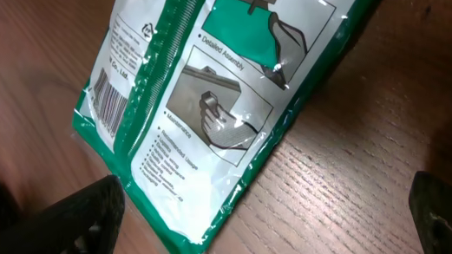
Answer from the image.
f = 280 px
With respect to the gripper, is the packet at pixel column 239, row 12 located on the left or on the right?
left
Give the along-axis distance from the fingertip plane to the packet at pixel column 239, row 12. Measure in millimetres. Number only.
56
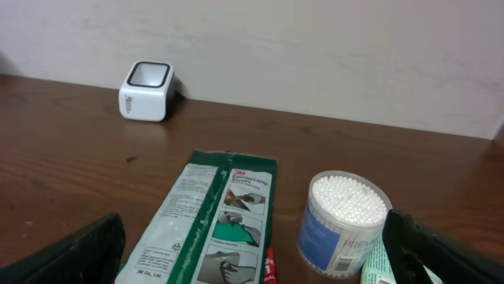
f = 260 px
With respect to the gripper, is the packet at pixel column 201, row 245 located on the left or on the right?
left
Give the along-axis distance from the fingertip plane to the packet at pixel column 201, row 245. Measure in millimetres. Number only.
119
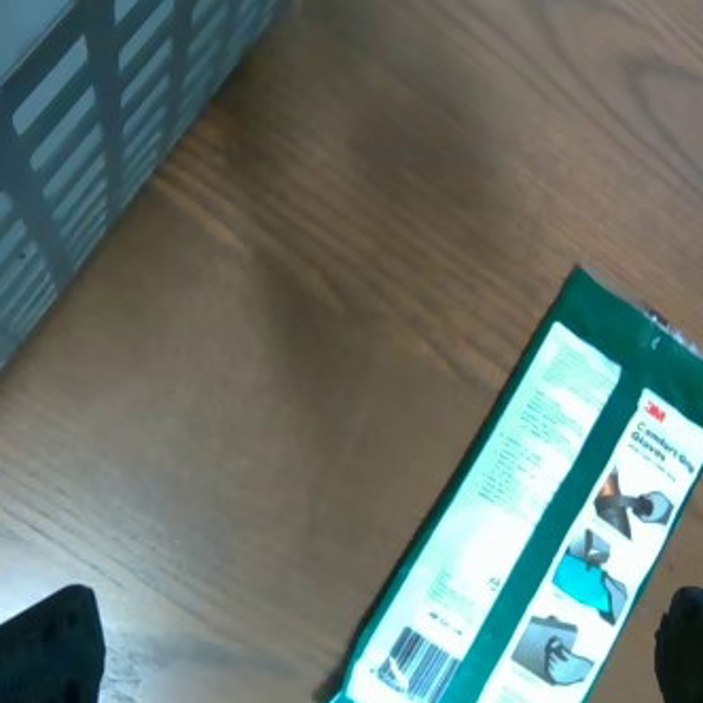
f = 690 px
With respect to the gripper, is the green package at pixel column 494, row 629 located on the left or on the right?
right
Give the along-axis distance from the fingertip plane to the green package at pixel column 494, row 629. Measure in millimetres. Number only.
205
